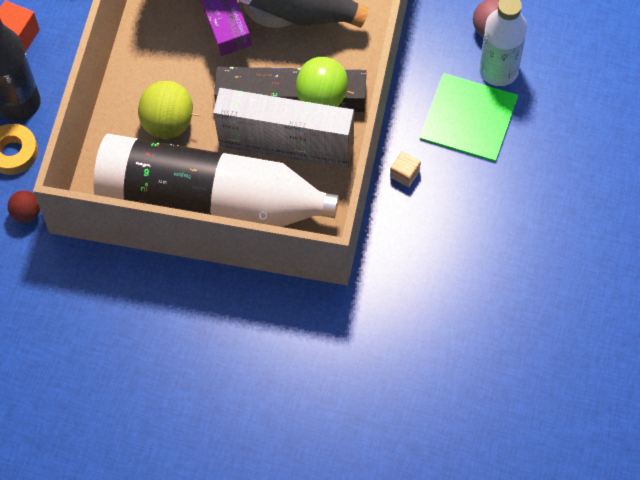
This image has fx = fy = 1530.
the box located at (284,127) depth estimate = 2.0 meters
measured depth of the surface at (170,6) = 2.2 meters
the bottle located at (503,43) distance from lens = 2.0 meters
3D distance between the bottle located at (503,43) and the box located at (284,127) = 0.3 meters
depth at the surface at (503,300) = 2.0 meters
